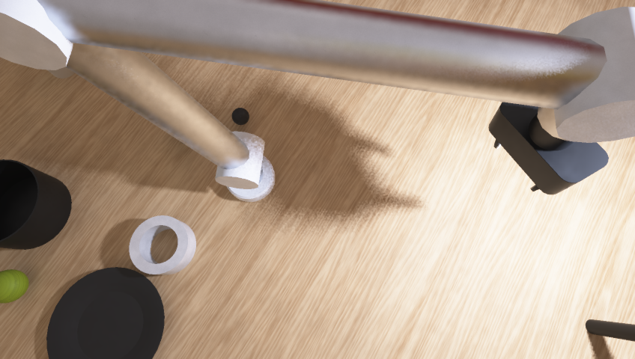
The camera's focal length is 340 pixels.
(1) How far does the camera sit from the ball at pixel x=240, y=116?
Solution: 772 mm
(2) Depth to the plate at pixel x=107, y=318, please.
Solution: 676 mm
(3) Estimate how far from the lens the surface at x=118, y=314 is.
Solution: 678 mm
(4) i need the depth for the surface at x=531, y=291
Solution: 696 mm
